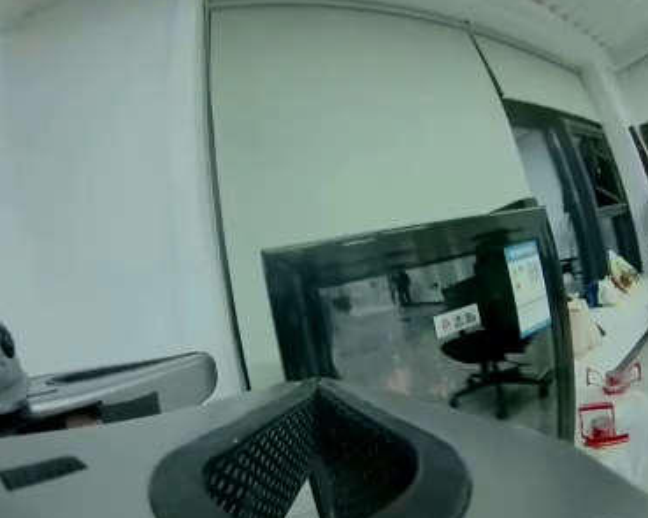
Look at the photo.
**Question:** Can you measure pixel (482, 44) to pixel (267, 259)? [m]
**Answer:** 2.429m.

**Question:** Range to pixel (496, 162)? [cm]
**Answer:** 133.2cm.

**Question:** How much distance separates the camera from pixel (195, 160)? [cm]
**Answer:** 82.8cm.

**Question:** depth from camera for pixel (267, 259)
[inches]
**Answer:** 9.7in.

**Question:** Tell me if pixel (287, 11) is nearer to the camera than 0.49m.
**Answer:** No.

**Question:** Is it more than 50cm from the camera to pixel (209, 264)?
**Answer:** Yes.

